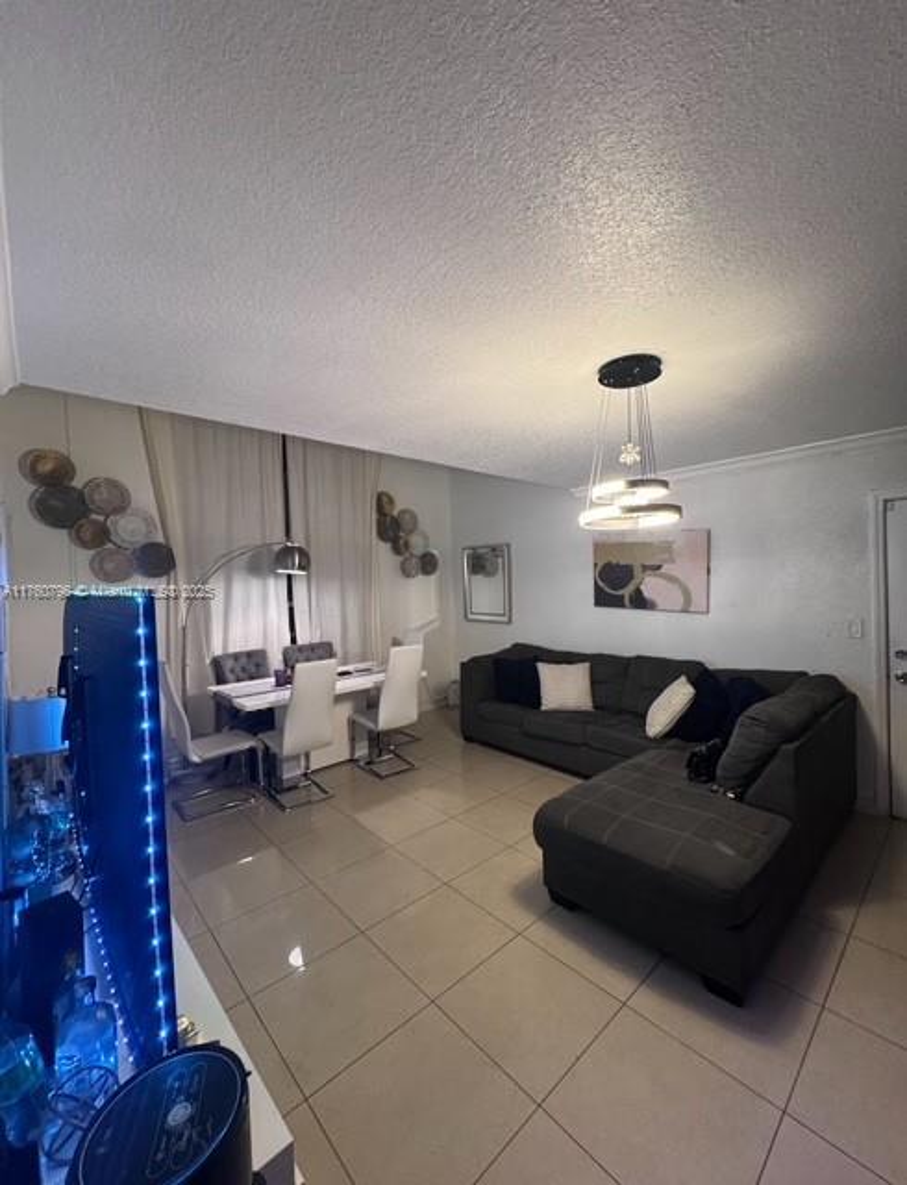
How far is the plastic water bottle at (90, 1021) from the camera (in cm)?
80.4
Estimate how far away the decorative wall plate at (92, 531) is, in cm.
346.5
